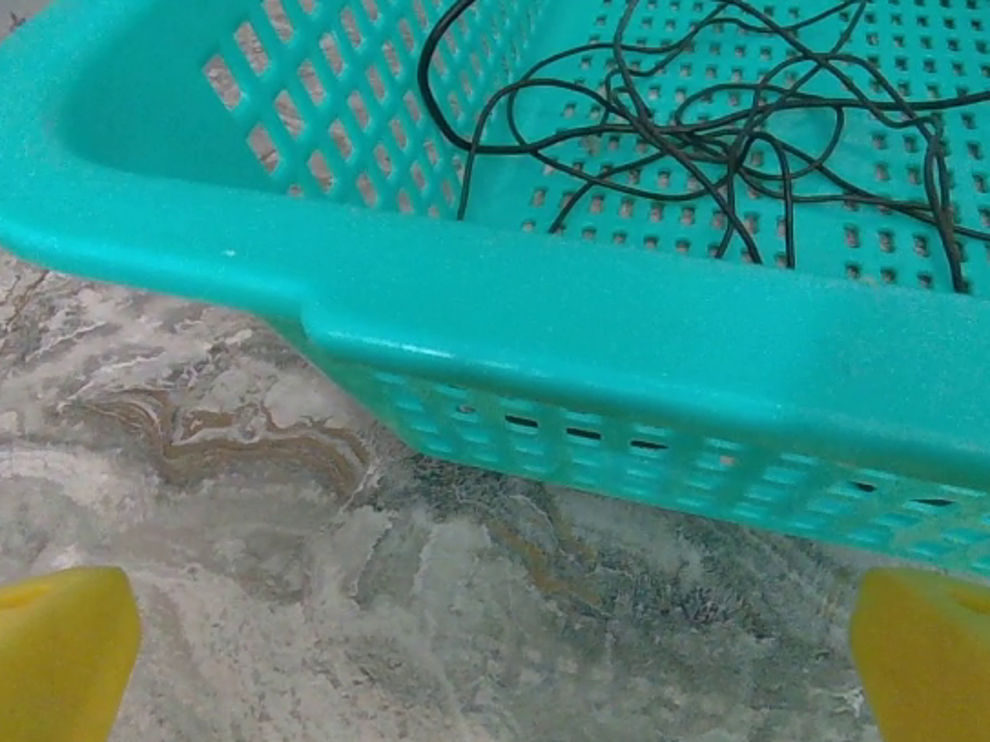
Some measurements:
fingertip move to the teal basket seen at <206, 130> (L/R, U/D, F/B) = Left by 1.8 in; up by 2.1 in; forward by 1.9 in.
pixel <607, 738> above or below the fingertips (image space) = Below.
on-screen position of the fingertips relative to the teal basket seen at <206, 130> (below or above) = Below.
